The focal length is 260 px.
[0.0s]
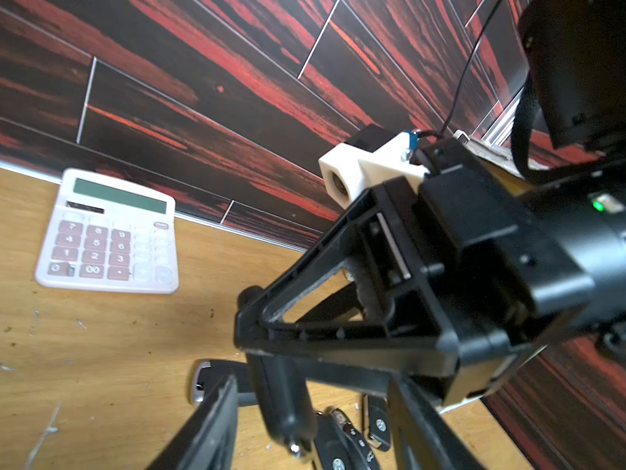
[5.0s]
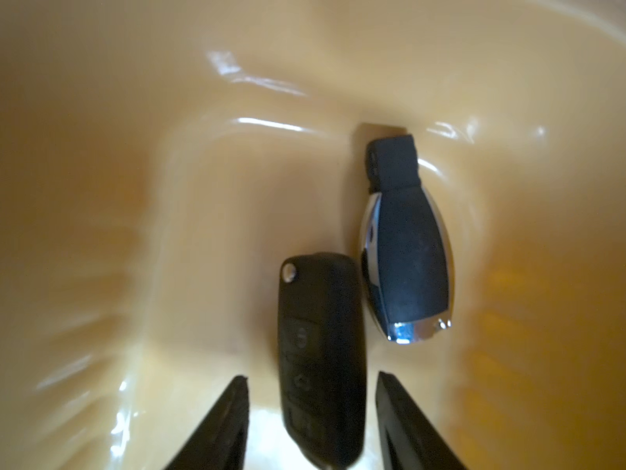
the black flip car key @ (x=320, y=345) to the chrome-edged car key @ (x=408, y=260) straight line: 0.044 metres
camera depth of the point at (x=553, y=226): 0.092 metres
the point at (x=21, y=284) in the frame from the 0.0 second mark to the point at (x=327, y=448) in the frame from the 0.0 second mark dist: 0.305 metres
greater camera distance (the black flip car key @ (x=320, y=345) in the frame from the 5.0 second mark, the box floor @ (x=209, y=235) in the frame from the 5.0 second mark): the box floor
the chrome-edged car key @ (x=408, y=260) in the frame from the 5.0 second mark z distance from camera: 0.100 metres
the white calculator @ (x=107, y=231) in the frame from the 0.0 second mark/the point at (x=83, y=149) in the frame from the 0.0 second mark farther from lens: the point at (x=83, y=149) in the frame from the 0.0 second mark
